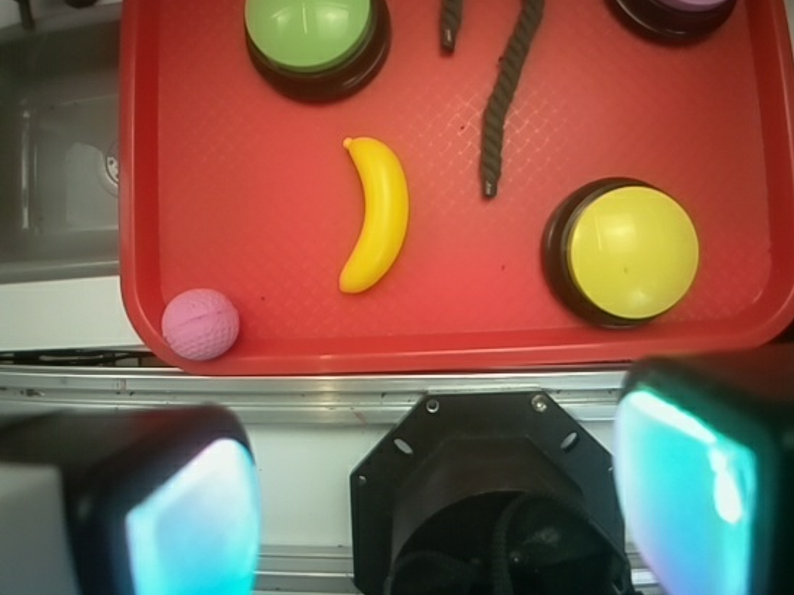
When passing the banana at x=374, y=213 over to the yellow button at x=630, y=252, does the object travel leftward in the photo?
no
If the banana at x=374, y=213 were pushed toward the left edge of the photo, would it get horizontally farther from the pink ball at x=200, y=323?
no
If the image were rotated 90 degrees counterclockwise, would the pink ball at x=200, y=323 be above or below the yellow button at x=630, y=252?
below
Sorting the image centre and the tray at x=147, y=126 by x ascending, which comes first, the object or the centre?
the object
